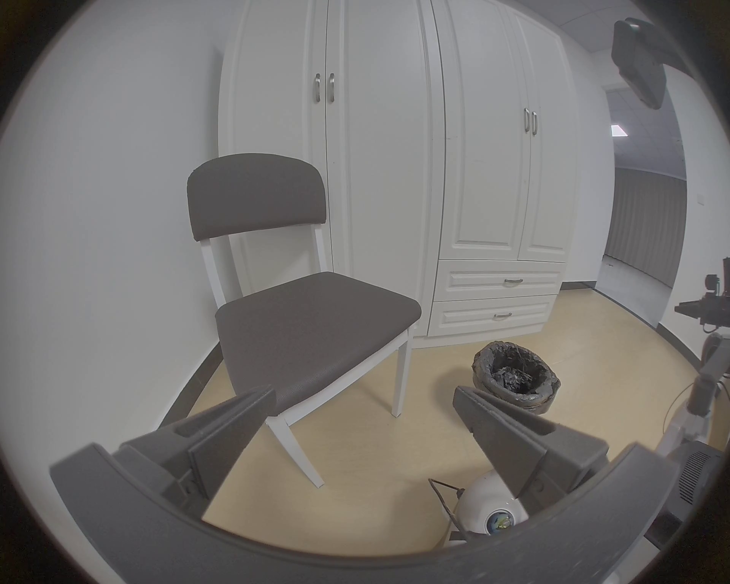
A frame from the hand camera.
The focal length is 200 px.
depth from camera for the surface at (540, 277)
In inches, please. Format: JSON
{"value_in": 30.3}
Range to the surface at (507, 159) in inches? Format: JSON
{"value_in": 21.7}
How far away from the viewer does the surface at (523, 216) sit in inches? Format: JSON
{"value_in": 25.6}
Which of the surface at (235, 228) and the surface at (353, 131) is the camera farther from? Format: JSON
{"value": "surface at (353, 131)"}
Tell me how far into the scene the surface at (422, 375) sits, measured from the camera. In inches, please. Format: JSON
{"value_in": 30.4}
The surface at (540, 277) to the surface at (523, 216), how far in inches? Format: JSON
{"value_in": 13.5}
